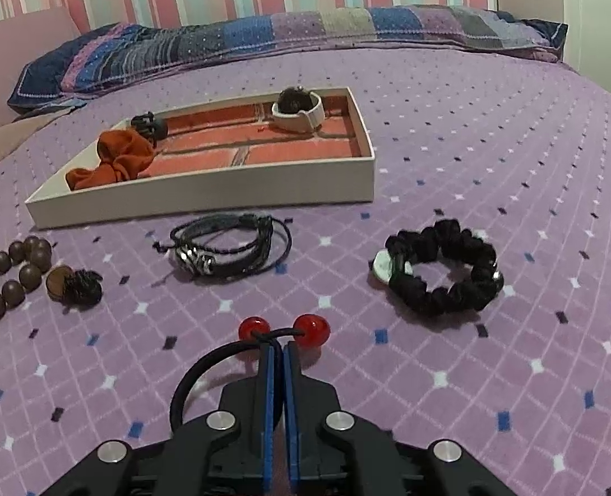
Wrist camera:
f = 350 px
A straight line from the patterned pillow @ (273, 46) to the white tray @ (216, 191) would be 93.4 cm long.
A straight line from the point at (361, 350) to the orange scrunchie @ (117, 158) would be 28.1 cm long.
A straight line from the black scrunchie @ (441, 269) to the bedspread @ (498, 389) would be 7.9 cm long.
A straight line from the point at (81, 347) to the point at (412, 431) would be 17.9 cm long.
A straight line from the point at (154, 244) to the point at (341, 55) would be 82.5 cm long.
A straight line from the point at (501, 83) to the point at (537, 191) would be 48.6 cm long.
